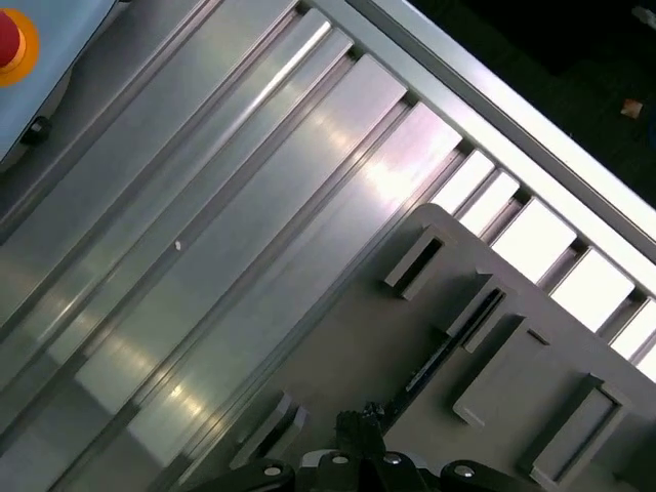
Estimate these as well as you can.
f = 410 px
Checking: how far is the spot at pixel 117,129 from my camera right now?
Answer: The z-distance from the camera to the spot at pixel 117,129 is 21.9 centimetres.
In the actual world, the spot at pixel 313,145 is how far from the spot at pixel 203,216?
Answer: The distance of the spot at pixel 313,145 from the spot at pixel 203,216 is about 7.0 centimetres.
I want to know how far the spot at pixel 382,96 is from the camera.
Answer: The spot at pixel 382,96 has a depth from the camera of 21.7 centimetres.
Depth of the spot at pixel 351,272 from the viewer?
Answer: The distance from the camera to the spot at pixel 351,272 is 21.4 centimetres.
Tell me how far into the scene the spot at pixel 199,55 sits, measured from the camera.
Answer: The distance between the lens and the spot at pixel 199,55 is 21.9 centimetres.
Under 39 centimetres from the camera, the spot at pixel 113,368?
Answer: yes
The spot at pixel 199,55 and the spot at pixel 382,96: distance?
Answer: The distance separating the spot at pixel 199,55 and the spot at pixel 382,96 is roughly 10.2 centimetres.
